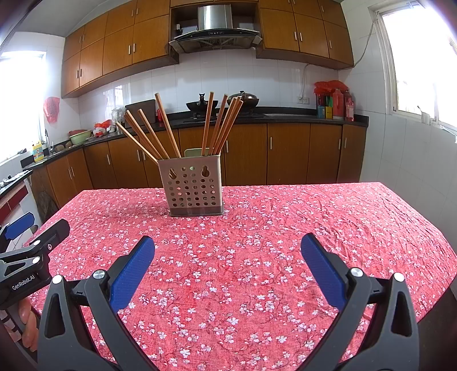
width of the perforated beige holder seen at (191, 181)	5.0 in
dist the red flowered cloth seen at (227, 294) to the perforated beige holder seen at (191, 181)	9.1 in
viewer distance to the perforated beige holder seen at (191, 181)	14.2 in
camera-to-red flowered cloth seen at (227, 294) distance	8.4 in
